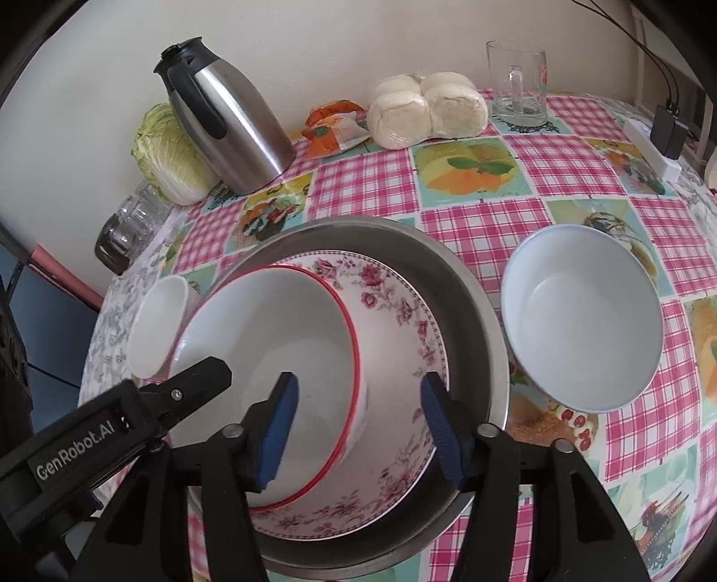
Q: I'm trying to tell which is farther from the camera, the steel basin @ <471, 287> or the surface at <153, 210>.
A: The surface at <153, 210>.
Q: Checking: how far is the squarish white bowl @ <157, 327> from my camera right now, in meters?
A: Around 0.262m.
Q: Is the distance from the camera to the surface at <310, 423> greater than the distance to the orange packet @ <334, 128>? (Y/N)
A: N.
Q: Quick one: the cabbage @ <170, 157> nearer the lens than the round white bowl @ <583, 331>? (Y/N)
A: N.
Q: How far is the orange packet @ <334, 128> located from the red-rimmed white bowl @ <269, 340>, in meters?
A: Around 0.294m.
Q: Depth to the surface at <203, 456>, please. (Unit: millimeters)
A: Around 61mm.
